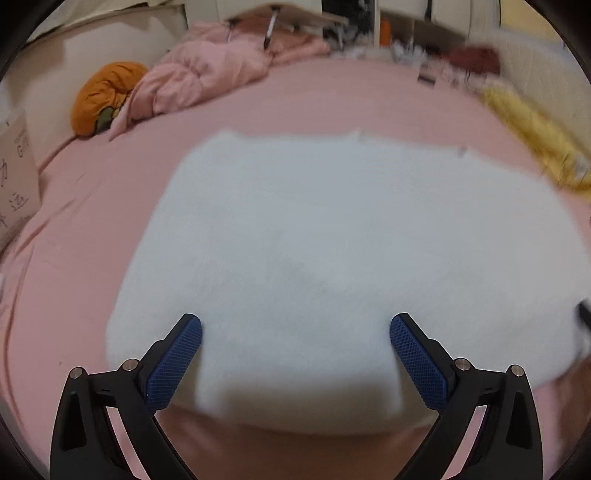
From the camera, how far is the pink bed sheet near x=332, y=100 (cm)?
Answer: Approx. 36.9 centimeters.
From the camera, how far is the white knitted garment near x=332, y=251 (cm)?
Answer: Approx. 14.6 centimeters.
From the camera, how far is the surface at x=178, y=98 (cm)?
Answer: Approx. 40.0 centimeters.
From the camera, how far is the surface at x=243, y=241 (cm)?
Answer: Approx. 14.7 centimeters.
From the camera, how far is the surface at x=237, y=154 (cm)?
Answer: Approx. 19.9 centimeters.
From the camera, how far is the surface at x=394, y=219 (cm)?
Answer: Approx. 16.5 centimeters.
